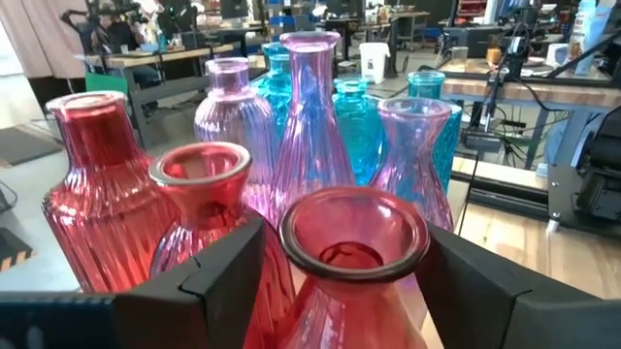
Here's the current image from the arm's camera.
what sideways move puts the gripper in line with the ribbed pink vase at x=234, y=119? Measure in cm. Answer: About 6.4 cm left, I think.
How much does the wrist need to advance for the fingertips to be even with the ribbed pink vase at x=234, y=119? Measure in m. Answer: 0.120 m from the fingertips.
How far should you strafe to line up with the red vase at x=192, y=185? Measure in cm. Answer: About 4.8 cm left.
